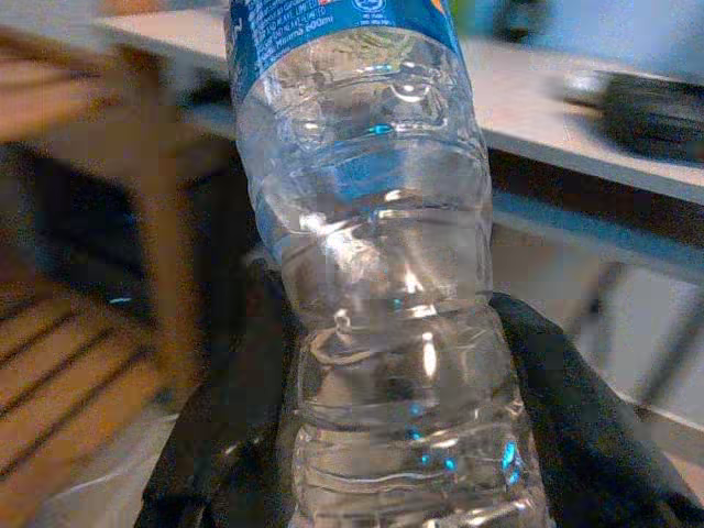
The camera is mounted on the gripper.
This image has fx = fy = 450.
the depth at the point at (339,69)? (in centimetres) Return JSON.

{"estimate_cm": 8.7}

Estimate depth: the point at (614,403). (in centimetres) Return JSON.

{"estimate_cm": 6.1}

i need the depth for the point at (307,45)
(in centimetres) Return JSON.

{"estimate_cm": 8.7}

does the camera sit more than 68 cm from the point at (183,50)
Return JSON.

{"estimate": false}

